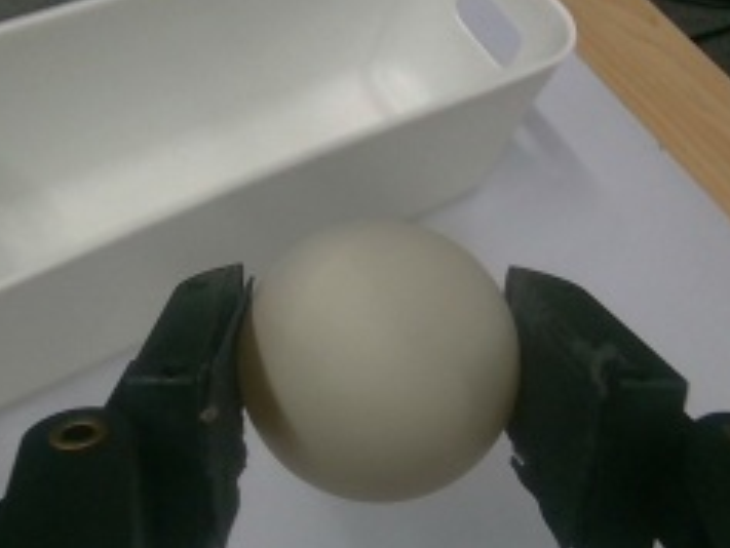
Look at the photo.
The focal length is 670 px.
Please report the distance between the lens and the spot at pixel (84, 90).
The camera depth at the spot at pixel (84, 90) is 25.8 cm.
Does the spot at pixel (198, 232) lie farther from the camera than the spot at pixel (639, 281)? (Y/N)
N
Report the point-to-point distance between the spot at pixel (78, 315) and the spot at pixel (149, 263).
The spot at pixel (78, 315) and the spot at pixel (149, 263) sit about 3.0 cm from each other.
please estimate depth for the spot at pixel (149, 263)
The distance from the camera to the spot at pixel (149, 263) is 20.9 cm.
which is deeper the spot at pixel (20, 429) or the spot at pixel (78, 315)
Of the pair the spot at pixel (20, 429) and the spot at pixel (78, 315), the one farther out is the spot at pixel (20, 429).
Is the spot at pixel (500, 238) less than 10 cm from the camera? (Y/N)
N
